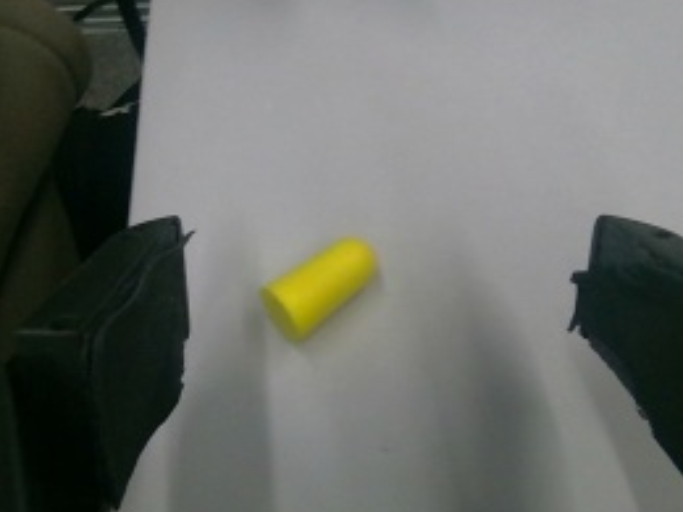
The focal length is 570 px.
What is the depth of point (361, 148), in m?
0.145
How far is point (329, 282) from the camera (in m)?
0.113
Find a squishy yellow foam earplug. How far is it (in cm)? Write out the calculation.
Location: (313, 287)
Endpoints: (275, 319), (375, 252)
Apparent size = √((375 − 275)² + (319 − 252)²) = 120 px
True size ≈ 2.5 cm
Depth = focal length × true size / apparent size = 570 × 2.5 / 120 = 11.9 cm
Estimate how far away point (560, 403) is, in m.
0.112
